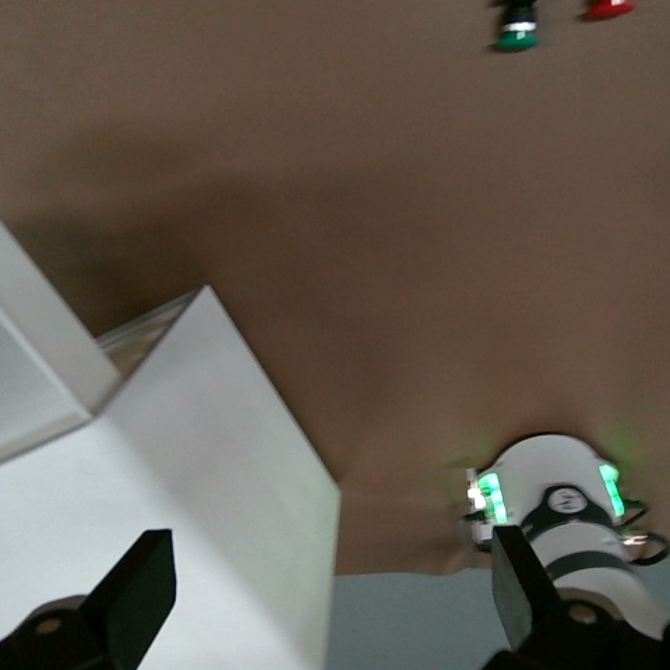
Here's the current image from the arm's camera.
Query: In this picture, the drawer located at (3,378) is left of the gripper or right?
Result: Left
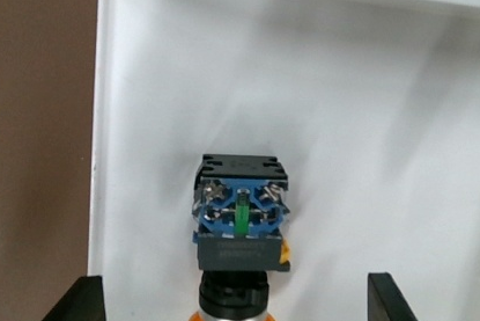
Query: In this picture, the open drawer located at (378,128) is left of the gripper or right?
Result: Right
